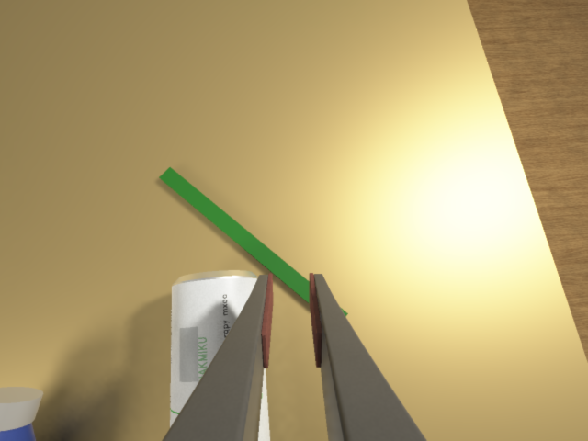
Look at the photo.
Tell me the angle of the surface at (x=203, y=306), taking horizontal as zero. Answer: Approximately 5 deg
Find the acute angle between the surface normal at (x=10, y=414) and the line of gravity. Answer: Approximately 49 deg
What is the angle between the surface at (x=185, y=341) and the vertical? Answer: Approximately 60 deg
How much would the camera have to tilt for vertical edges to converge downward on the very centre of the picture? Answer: Approximately 17 deg
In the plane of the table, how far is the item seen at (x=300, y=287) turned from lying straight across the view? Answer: Approximately 39 deg
